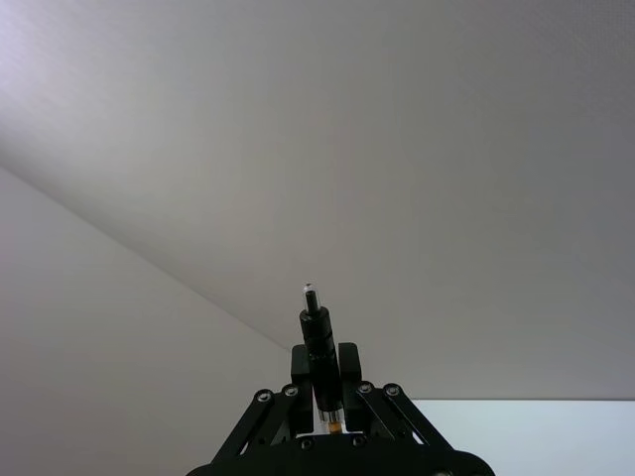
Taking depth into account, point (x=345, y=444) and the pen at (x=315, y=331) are 48 mm apart.
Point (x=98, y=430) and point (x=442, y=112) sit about 801 mm from each other.
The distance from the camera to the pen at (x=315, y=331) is 148 mm.
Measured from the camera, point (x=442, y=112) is 246 mm away.
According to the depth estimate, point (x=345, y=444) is 106 mm from the camera.
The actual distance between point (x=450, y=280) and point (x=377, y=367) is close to 378 mm.
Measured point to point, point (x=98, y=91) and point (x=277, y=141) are 215 mm apart.
